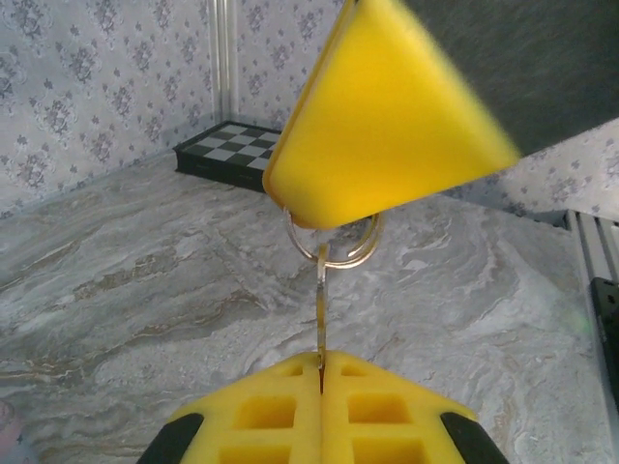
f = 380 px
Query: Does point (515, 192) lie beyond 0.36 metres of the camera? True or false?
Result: true
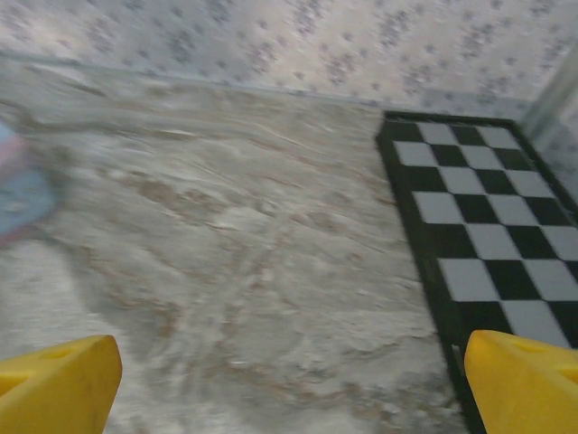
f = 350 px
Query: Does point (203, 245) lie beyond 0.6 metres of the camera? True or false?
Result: false
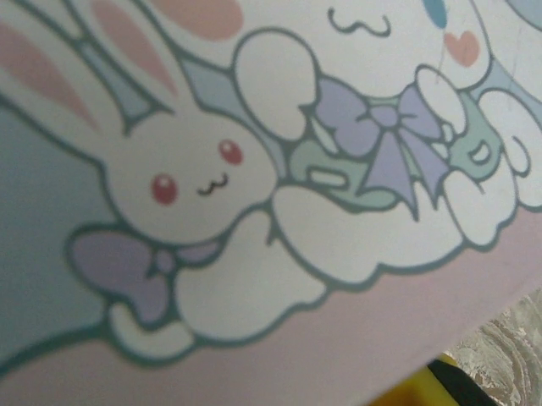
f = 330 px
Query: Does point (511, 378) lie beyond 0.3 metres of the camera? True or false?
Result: false
